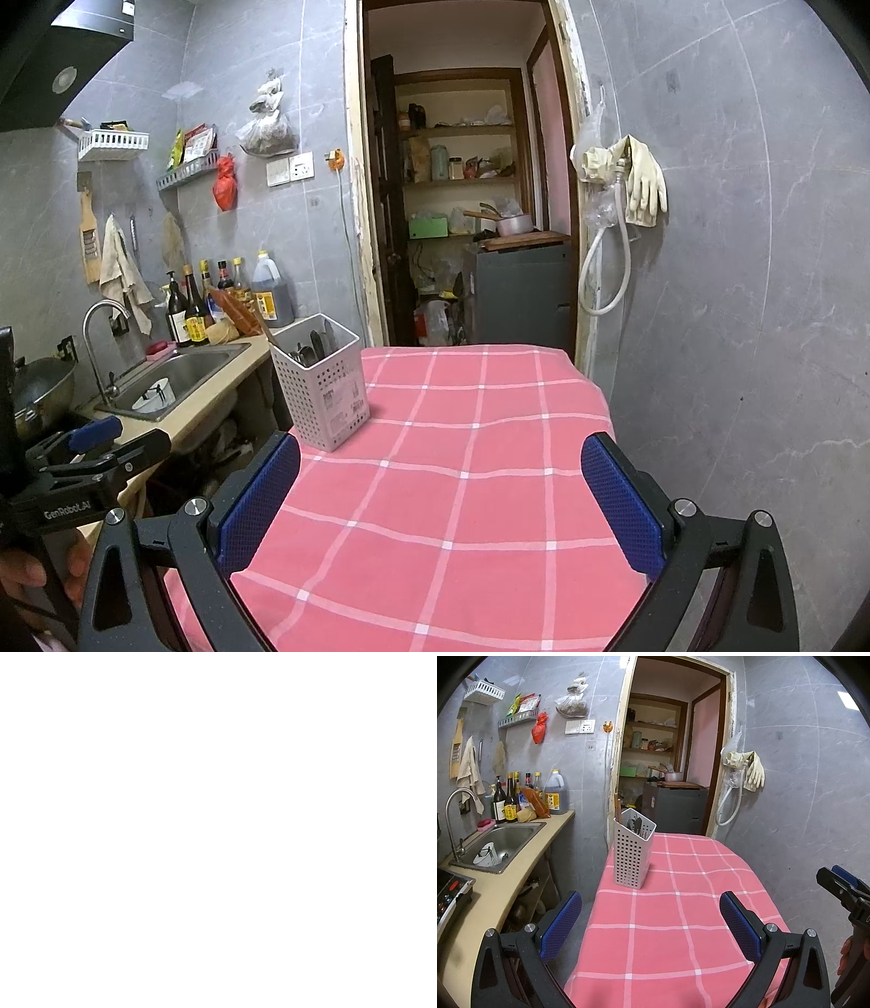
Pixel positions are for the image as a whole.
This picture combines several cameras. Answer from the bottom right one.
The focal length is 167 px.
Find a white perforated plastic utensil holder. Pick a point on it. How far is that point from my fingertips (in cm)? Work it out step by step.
Where the fingertips would meet: pixel (650, 888), depth ≈ 13.1 cm
White perforated plastic utensil holder: pixel (634, 851), depth ≈ 35.2 cm
Ahead = object depth − fingertip depth = 35.2 − 13.1 = 22.1 cm
Right of the fingertips ≈ -3.5 cm
Down from the fingertips ≈ -2.0 cm
Total distance = √(ahead² + right² + down²) = √(22.1² + (-3.5)² + (-2.0)²) = 22.5 cm
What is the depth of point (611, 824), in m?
1.004
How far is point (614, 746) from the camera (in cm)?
79.6
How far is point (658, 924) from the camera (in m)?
0.295
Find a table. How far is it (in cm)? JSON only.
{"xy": [680, 912], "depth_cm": 33.0}
